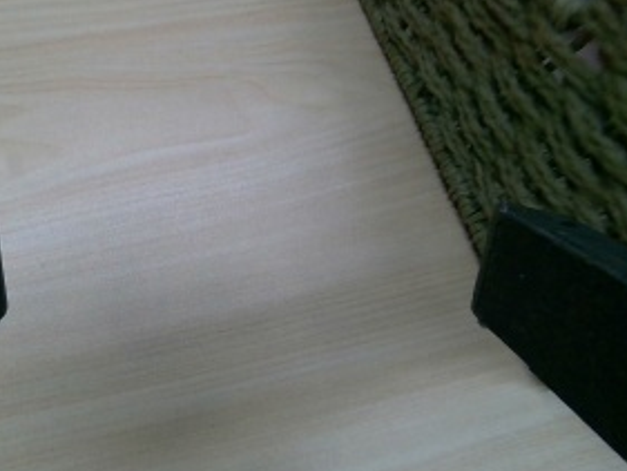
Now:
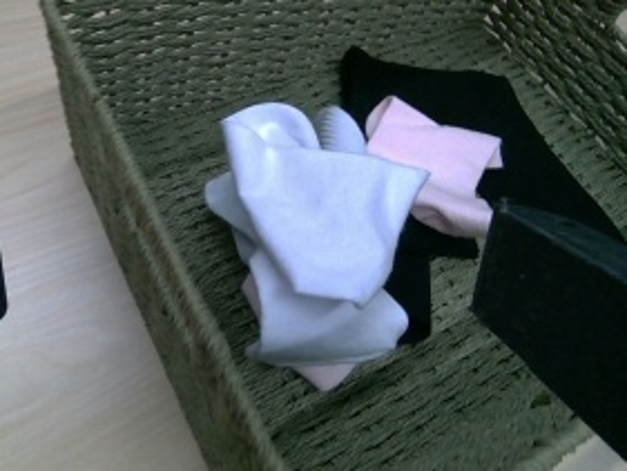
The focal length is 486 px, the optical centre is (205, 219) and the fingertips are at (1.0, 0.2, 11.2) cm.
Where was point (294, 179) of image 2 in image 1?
out of view
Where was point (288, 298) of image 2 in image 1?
out of view
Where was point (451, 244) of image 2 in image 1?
out of view
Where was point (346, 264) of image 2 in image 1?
out of view
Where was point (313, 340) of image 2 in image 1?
out of view
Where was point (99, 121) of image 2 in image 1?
out of view
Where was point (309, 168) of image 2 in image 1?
out of view
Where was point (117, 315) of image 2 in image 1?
[356, 62]
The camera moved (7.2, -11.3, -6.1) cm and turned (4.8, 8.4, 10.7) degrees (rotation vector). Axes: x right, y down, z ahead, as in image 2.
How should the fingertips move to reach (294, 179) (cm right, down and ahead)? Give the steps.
In image 1: out of view, so can't triangulate
Depth ≈ 22.9 cm
Right of the camera = (x − centre x) × depth ÷ focal length = (294 − 205) × 22.9 ÷ 486 = 4.2 cm
Down from the camera = (y − centre y) × depth ÷ focal length = (179 − 219) × 22.9 ÷ 486 = -1.9 cm
Offset = (right, down, depth) − fingertips = (4.2, -1.9, 22.9) − (1.0, 0.2, 11.2) = (3.2, -2.1, 11.7) cm
Would the fingertips close on that exact spot? no
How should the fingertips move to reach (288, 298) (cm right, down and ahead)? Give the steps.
In image 1: out of view, so can't triangulate
Depth ≈ 22.0 cm
Right of the camera = (x − centre x) × depth ÷ focal length = (288 − 205) × 22.0 ÷ 486 = 3.8 cm
Down from the camera = (y − centre y) × depth ÷ focal length = (298 − 219) × 22.0 ÷ 486 = 3.6 cm
Offset = (right, down, depth) − fingertips = (3.8, 3.6, 22.0) − (1.0, 0.2, 11.2) = (2.8, 3.4, 10.8) cm
Would the fingertips close on that exact spot? no
